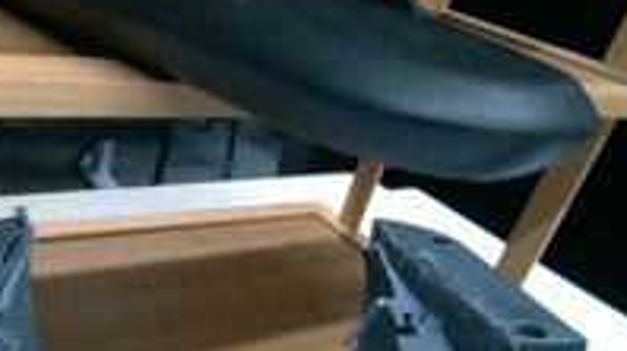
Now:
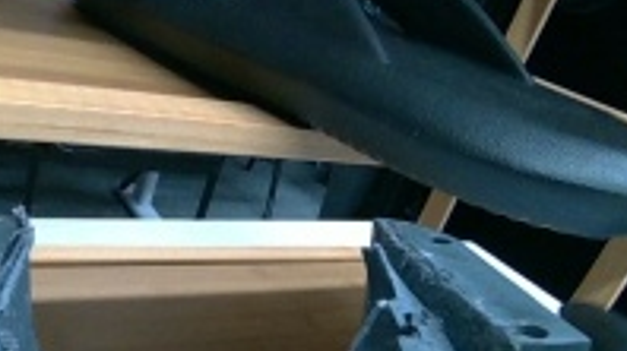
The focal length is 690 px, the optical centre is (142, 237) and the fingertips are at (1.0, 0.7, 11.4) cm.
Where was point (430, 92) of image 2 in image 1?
[288, 31]
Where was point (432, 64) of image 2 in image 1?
[311, 2]
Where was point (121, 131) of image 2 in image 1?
out of view
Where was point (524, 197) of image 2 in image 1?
[387, 139]
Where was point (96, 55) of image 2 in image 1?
out of view
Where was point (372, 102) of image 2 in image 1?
[225, 46]
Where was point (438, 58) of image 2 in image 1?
out of view
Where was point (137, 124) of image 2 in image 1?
out of view
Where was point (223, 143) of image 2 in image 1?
[75, 105]
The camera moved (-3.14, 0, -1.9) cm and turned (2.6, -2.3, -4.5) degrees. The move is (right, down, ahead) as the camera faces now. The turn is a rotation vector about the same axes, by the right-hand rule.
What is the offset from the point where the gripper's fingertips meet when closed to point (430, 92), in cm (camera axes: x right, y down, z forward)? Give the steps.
Match in image 1: (288, 31)
Lens distortion: small
Without the rotation = (288, 31) rotated by (-2.6, 2.3, 4.5) degrees = (330, 76)
Disparity in x = 330 − 430 = -100 px
Pixels from centre = 330 − 142 = 188 px
Depth = (focal length × move right − pixels from centre × move ahead) / disparity = (690 × (-3.14) − 188 × (-1.9)) / (-100) = (-2166.6 − (-357.2)) / (-100) = -1809.4 / (-100) = 18.1 cm
Right of the camera = (x − centre x) × depth / focal length = (430 − 142) × 18.1 / 690 = 7.6 cm
Down from the camera = (y − centre y) × depth / focal length = (92 − 237) × 18.1 / 690 = -3.8 cm
From the fingertips = (right, down, depth) − fingertips = (7.6, -3.8, 18.1) − (1.0, 0.7, 11.4) = (6.6, -4.5, 6.7) cm
Between the fingers? no
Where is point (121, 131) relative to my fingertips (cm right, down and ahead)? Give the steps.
Match in image 1: out of view, so can't triangulate
Estimated depth ≈ 18.2 cm
Right of the camera = (x − centre x) × depth / focal length = (121 − 142) × 18.2 / 690 = -0.6 cm
Down from the camera = (y − centre y) × depth / focal length = (131 − 237) × 18.2 / 690 = -2.8 cm
From the fingertips = (right, down, depth) − fingertips = (-0.6, -2.8, 18.2) − (1.0, 0.7, 11.4) = (-1.6, -3.5, 6.8) cm
Between the fingers? no
